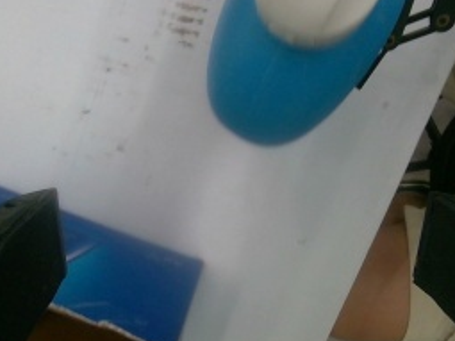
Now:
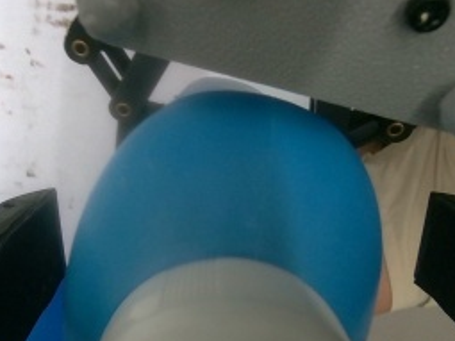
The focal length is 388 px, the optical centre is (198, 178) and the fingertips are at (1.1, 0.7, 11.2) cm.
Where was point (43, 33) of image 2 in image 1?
[162, 35]
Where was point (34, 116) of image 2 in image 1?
[137, 101]
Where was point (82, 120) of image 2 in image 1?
[175, 113]
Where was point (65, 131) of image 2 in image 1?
[158, 118]
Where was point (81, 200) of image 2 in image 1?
[159, 179]
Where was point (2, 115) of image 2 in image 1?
[111, 95]
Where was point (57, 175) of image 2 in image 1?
[143, 154]
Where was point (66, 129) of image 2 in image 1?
[160, 117]
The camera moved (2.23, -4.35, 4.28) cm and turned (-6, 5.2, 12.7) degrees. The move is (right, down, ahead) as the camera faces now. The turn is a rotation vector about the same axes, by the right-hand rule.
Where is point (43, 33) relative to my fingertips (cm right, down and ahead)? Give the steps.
Same point in image 1: (162, 35)
Lens distortion: small
With the camera's turn undone = (162, 35) rotated by (6, -5.2, -12.7) degrees = (87, 1)
Shift in x = 87 - 43 = 44 px
Pixels from centre = 87 - 198 = -111 px
Depth = (focal length · move right - pixels from centre · move ahead) / shift = (388 · 2.23 - (-111) · 4.28) / 44 = (865.24 - (-475.08)) / 44 = 1340.32 / 44 = 30.5 cm
Right of the camera ≈ -12.3 cm
Down from the camera ≈ -11.5 cm
From the fingertips = (right, down, depth) - fingertips = (-12.3, -11.5, 30.5) - (1.1, 0.7, 11.2) = (-13.4, -12.2, 19.3) cm
If I closed now, would that point be between the fingertips? no
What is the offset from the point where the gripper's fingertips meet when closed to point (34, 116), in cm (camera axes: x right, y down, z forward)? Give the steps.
Same point in image 1: (137, 101)
Lens distortion: small
With the camera's turn undone = (137, 101) rotated by (6, -5.2, -12.7) degrees = (78, 76)
Shift in x = 78 - 34 = 44 px
Pixels from centre = 78 - 198 = -120 px
Depth = (focal length · move right - pixels from centre · move ahead) / shift = (388 · 2.23 - (-120) · 4.28) / 44 = (865.24 - (-513.6)) / 44 = 1378.84 / 44 = 31.3 cm
Right of the camera = (x - centre x) · depth / focal length = (34 - 198) · 31.3 / 388 = -13.2 cm
Down from the camera = (y - centre y) · depth / focal length = (116 - 178) · 31.3 / 388 = -5.0 cm
From the fingertips = (right, down, depth) - fingertips = (-13.2, -5.0, 31.3) - (1.1, 0.7, 11.2) = (-14.3, -5.7, 20.1) cm
If I closed now, would that point be between the fingertips? no
